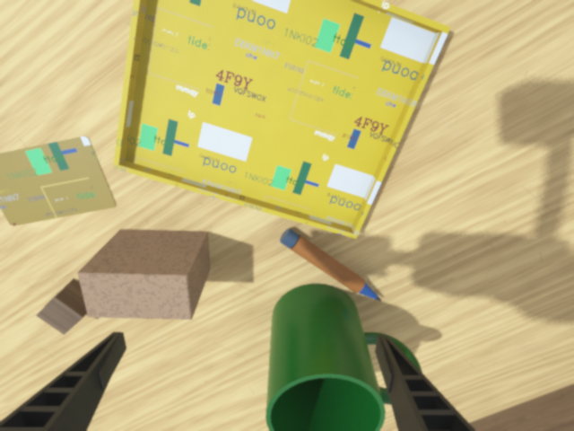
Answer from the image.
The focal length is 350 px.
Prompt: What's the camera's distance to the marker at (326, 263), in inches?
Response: 10.6 in

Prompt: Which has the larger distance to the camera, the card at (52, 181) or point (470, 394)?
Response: point (470, 394)

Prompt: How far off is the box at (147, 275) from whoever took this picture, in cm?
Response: 21.5 cm

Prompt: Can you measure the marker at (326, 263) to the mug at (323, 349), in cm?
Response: 6.6 cm

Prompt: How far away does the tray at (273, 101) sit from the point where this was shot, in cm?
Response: 23.0 cm

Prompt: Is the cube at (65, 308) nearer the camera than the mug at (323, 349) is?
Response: no

